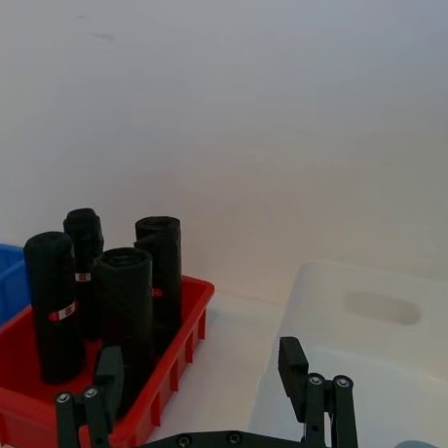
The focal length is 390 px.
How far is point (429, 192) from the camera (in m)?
0.430
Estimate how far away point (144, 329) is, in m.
0.345
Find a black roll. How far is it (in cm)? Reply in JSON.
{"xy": [50, 263], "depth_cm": 34.3}
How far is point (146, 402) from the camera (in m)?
0.301
